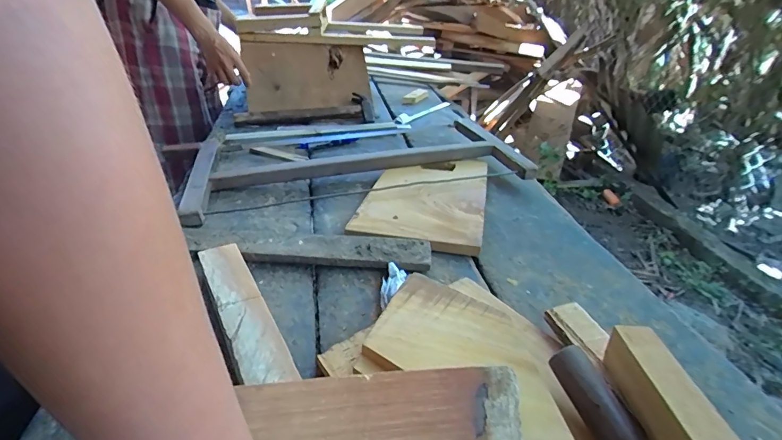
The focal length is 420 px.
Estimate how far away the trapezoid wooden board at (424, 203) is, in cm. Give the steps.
Opposite edges: (344, 228), (483, 227)
Actual size ≈ 23.3 cm
Size in the image = sqrt((483 - 344)^2 + (228 - 227)^2) = 139 px
Distance = focal length * actual size / size in the image = 420 * 23.3 / 139 = 70.4 cm
